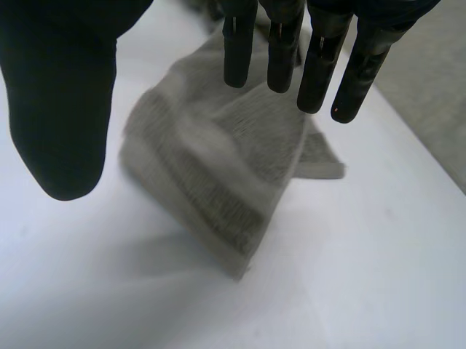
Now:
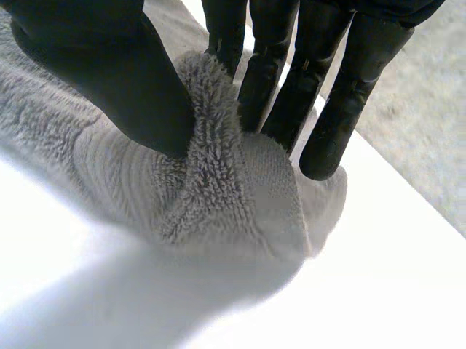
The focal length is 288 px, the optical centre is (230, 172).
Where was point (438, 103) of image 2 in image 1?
out of view
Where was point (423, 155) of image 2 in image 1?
out of view
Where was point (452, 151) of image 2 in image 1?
out of view
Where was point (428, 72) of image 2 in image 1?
out of view
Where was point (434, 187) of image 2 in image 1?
out of view
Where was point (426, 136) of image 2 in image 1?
out of view
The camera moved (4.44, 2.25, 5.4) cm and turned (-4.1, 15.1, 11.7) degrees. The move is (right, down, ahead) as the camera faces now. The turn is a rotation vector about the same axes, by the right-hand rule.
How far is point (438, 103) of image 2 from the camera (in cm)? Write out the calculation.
Same point in image 1: out of view, so can't triangulate
Estimated depth ≈ 52.3 cm
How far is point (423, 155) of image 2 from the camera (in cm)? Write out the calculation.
Same point in image 1: out of view, so can't triangulate
Estimated depth ≈ 55.1 cm
